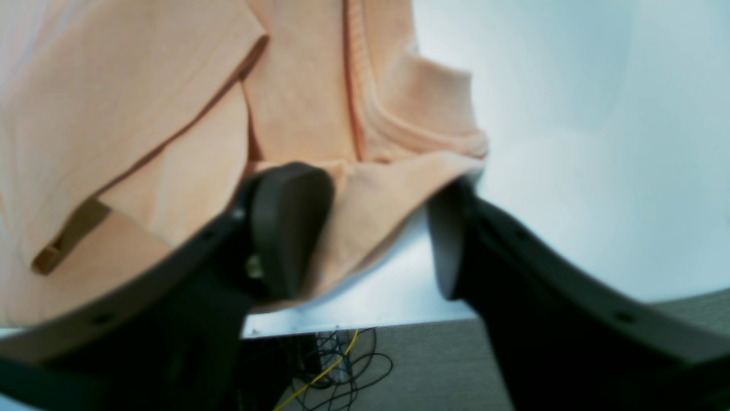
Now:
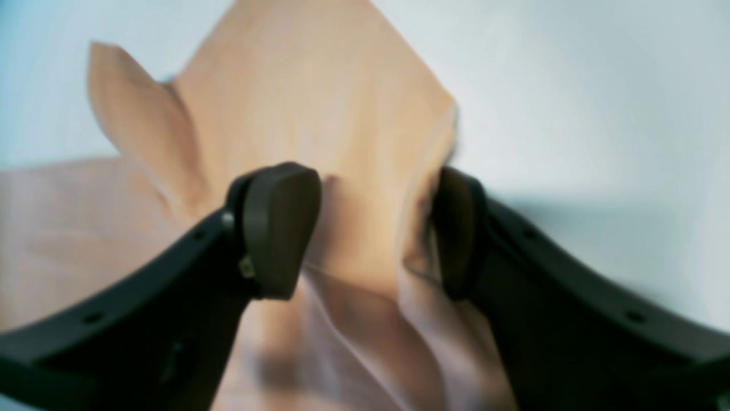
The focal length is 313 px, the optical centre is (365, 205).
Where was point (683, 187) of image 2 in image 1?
out of view
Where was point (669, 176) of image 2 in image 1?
out of view
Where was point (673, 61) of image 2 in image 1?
out of view
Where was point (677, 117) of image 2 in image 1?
out of view
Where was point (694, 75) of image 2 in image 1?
out of view
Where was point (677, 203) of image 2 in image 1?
out of view
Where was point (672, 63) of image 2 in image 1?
out of view
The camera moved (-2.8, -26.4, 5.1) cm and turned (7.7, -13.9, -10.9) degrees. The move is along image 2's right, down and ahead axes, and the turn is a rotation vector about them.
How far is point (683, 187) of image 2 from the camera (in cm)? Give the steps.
Match in image 1: out of view, so can't triangulate
Estimated depth ≈ 11.4 cm
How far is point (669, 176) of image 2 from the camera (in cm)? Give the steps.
Match in image 1: out of view, so can't triangulate
Estimated depth ≈ 11.5 cm
